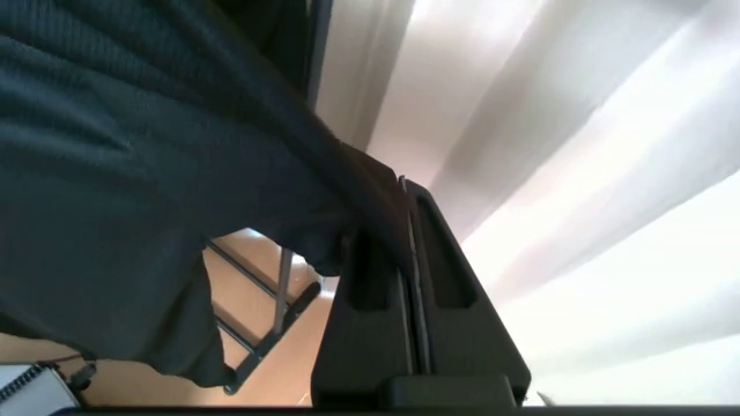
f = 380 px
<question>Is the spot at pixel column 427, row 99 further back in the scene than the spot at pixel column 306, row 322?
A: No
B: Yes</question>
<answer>A</answer>
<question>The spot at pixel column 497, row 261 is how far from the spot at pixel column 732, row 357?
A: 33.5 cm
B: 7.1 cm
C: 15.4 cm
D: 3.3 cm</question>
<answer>A</answer>
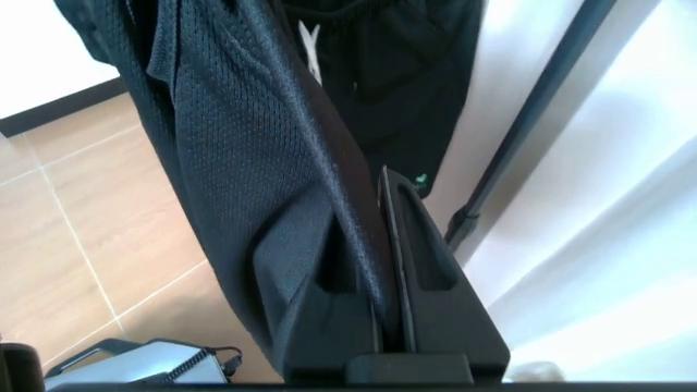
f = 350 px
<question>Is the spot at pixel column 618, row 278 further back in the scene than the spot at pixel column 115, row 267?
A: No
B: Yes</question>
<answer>A</answer>
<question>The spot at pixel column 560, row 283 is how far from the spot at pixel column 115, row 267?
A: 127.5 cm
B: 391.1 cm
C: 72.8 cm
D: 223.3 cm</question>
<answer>A</answer>
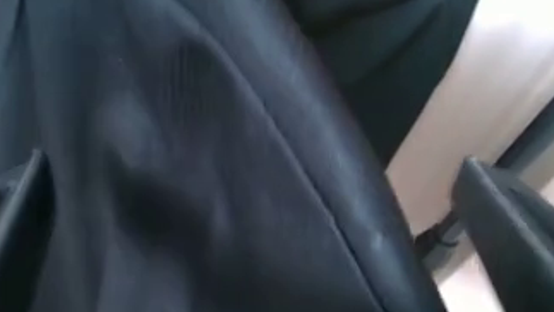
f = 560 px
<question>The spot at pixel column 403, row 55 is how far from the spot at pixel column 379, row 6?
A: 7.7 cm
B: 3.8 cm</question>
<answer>A</answer>
